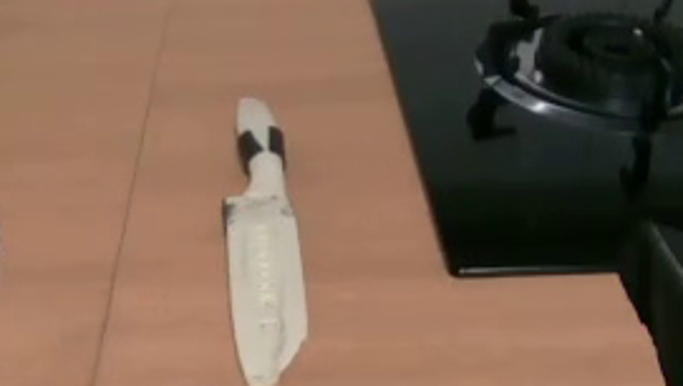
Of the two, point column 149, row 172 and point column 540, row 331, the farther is point column 149, row 172.
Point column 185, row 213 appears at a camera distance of 51.8 cm.
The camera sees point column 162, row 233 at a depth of 50.0 cm.
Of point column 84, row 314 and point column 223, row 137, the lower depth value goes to point column 84, row 314.
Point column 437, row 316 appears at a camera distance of 44.8 cm.
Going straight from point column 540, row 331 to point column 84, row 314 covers 24.7 cm.
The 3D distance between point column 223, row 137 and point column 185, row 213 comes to 9.5 cm.
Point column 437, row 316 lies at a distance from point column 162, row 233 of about 17.5 cm.
